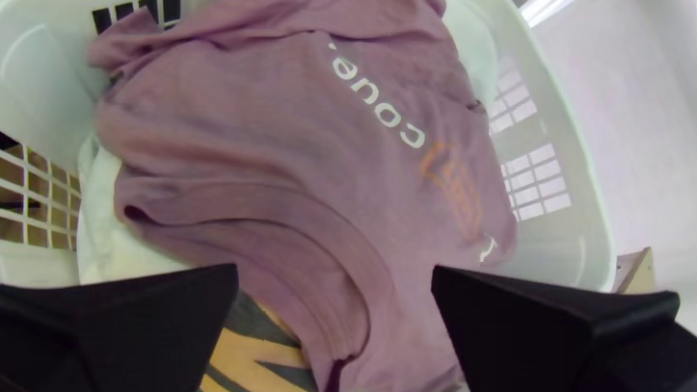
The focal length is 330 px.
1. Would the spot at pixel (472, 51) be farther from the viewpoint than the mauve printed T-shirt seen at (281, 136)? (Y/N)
Y
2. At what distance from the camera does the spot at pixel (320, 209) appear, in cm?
15.3 cm from the camera.
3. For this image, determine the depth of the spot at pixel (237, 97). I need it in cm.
It's roughly 18.4 cm from the lens.
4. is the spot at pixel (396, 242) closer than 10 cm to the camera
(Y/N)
N
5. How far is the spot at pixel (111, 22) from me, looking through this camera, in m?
It's 0.190 m away.
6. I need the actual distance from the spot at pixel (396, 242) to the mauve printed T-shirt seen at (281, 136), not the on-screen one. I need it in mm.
It's about 83 mm.
